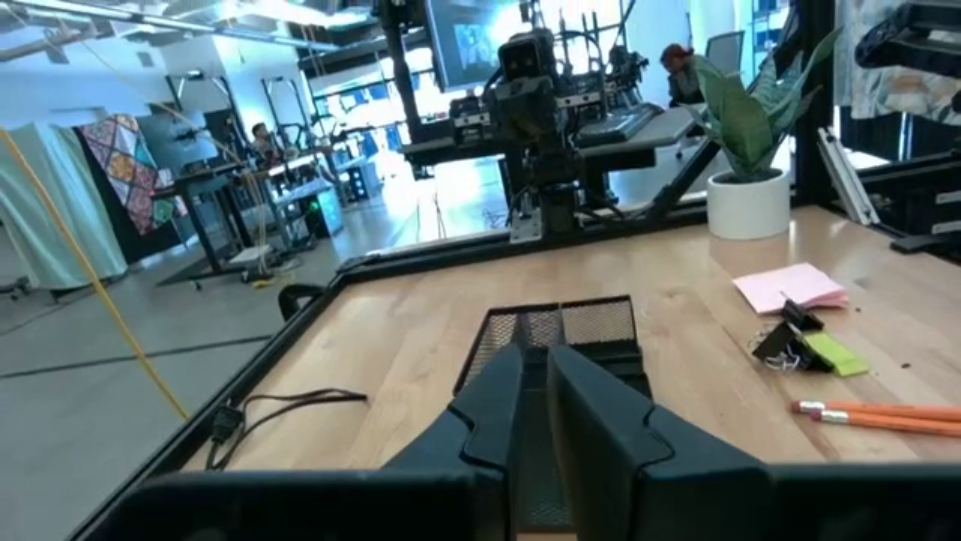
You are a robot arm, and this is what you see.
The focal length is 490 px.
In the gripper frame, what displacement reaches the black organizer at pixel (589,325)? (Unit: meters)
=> It's 0.090 m right, 0.149 m down and 0.328 m forward.
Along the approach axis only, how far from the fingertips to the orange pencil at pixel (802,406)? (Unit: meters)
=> It's 0.181 m.
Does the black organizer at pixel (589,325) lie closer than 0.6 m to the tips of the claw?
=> Yep.
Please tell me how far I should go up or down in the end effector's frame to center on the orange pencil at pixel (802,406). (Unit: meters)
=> You need 0.139 m down.
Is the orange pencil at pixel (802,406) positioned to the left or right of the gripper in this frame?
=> Right!
